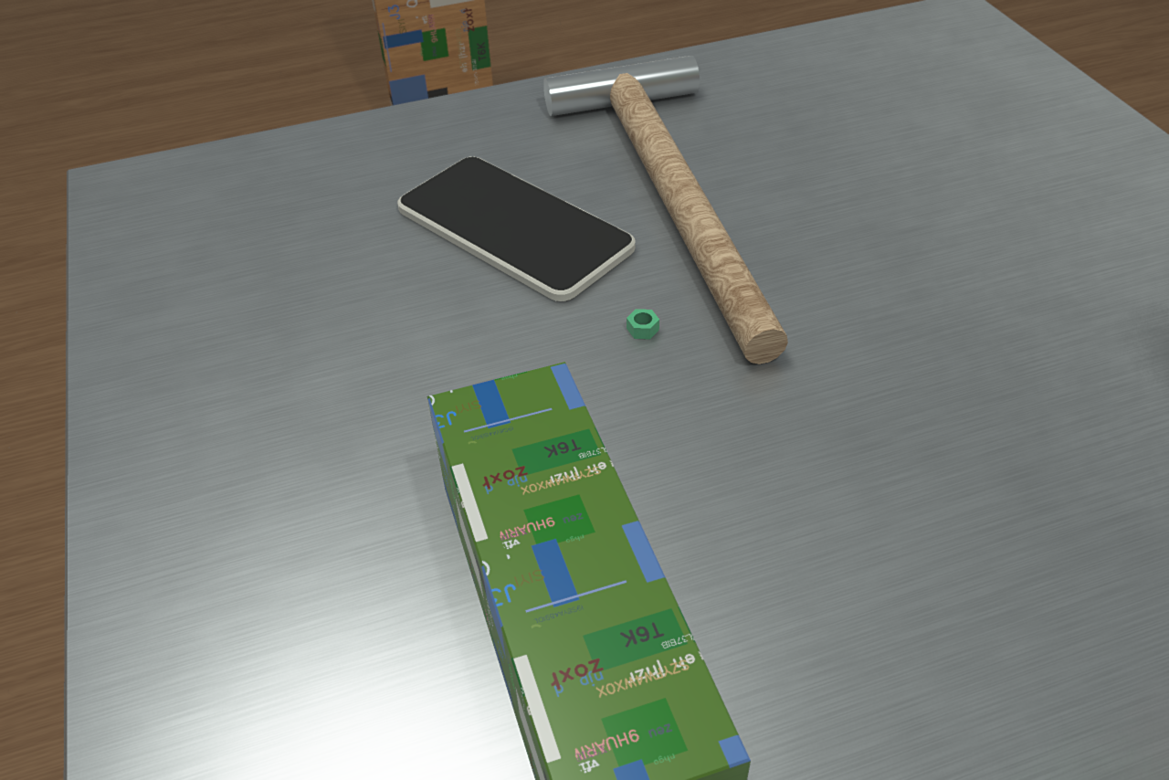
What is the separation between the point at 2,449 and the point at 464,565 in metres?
1.49

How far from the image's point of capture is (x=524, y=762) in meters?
0.42

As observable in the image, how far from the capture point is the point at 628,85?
744 millimetres

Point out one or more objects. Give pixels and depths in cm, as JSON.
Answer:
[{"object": "nut", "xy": [645, 319], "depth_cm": 60.4}]

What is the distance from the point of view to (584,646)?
0.38 meters

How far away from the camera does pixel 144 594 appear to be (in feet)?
1.59

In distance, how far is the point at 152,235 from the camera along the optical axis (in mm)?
679

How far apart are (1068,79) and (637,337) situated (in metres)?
0.43

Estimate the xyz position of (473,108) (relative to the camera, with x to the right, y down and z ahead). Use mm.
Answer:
(-82, -207, 777)

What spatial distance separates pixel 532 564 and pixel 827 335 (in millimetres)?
262

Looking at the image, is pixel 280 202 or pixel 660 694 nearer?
pixel 660 694

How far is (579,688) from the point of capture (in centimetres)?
37.2

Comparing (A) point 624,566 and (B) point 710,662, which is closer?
(A) point 624,566

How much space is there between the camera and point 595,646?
15.11 inches

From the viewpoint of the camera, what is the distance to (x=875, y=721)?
433 millimetres

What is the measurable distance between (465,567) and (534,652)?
0.380 ft

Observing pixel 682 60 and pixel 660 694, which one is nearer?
pixel 660 694

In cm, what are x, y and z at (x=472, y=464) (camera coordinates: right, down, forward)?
(-4.7, 3.1, 44.6)
